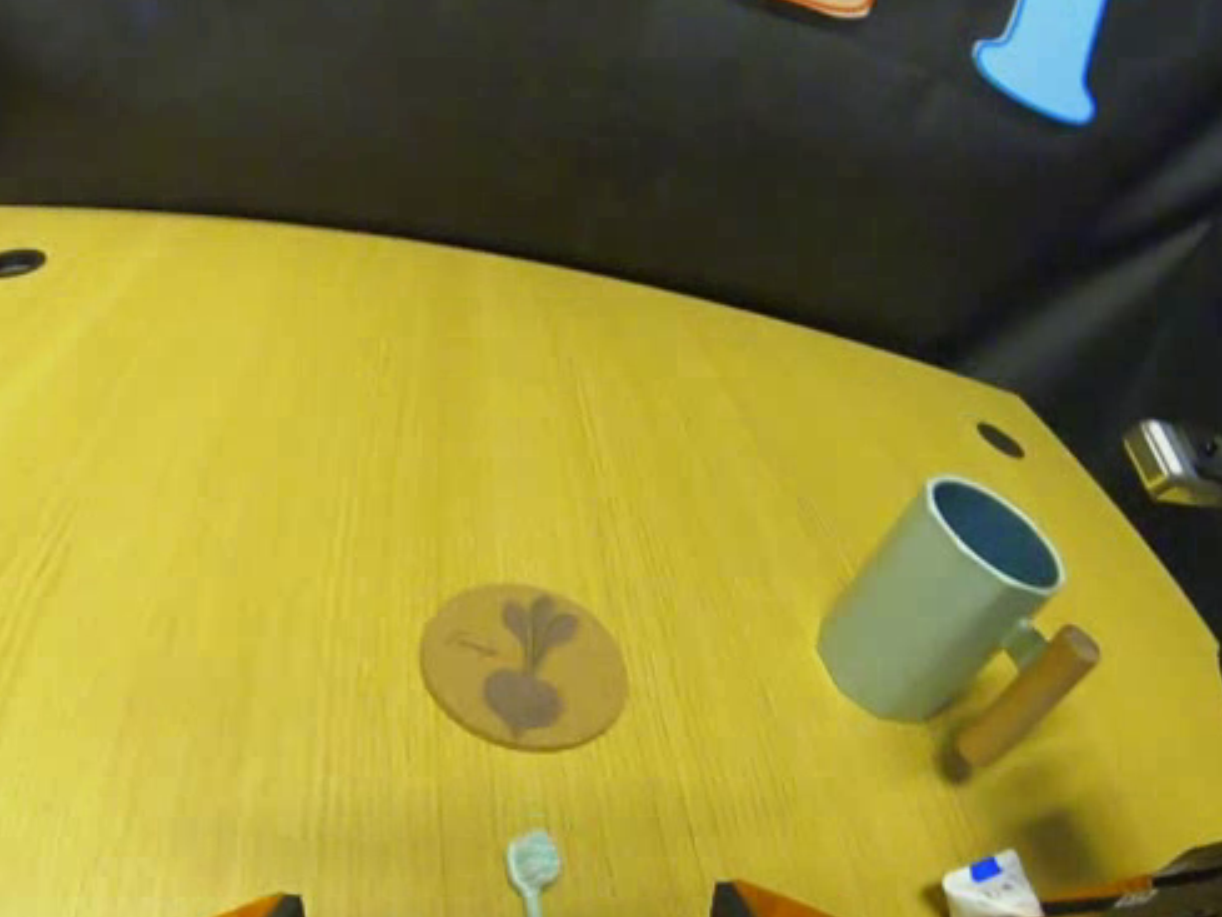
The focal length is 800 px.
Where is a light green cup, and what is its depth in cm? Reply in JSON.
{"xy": [933, 610], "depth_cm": 28.8}
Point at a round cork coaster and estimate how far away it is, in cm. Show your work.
Pixel: (523, 665)
Opposite edges: (423, 667), (623, 667)
Size in the image = 623 − 423 = 200 px
Physical size ≈ 7.8 cm
Depth = focal length × physical size / size in the image = 800 × 7.8 / 200 = 31.2 cm
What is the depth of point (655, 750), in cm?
28.4
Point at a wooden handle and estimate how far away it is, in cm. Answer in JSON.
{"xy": [1068, 660], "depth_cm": 24.1}
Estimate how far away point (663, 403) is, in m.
0.503
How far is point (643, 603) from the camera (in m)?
0.349
